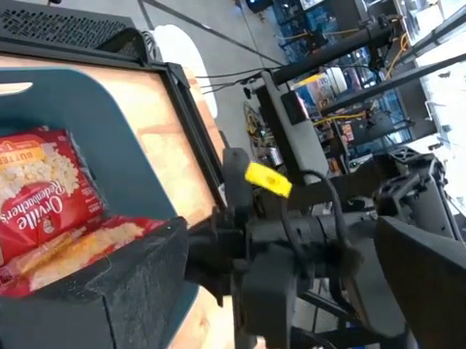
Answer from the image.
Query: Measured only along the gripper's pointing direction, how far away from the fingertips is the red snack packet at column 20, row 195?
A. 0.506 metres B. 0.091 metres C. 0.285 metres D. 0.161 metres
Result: D.
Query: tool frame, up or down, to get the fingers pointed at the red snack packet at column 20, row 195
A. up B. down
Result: B.
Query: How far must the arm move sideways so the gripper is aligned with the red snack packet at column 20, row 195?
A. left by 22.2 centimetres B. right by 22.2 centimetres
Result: A.
